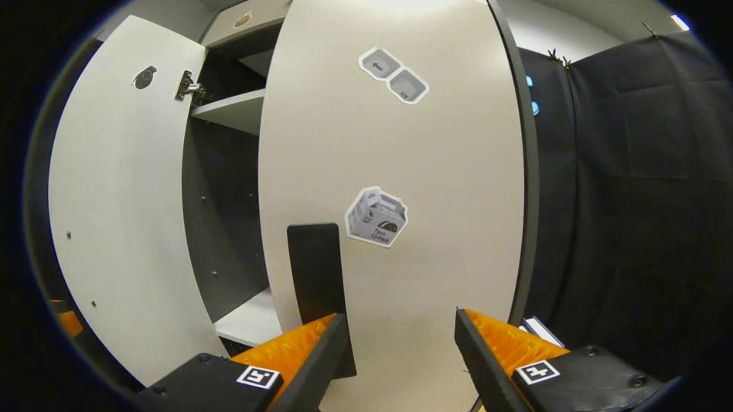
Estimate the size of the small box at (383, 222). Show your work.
Physical span ≈ 5.8 cm
Edges: (352, 205), (400, 232)
Span in pixels = √((400 − 352)² + (232 − 205)²) = 55 px
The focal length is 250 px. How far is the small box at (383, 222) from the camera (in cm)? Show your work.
Depth = focal length × physical span / span in pixels = 250 × 5.8 / 55 = 26.4 cm
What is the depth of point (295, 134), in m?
0.239
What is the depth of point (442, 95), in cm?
24.1
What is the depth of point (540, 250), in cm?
92.8
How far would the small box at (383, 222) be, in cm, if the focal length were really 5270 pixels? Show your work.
Depth = focal length × physical span / span in pixels = 5270 × 5.8 / 55 = 555.7 cm
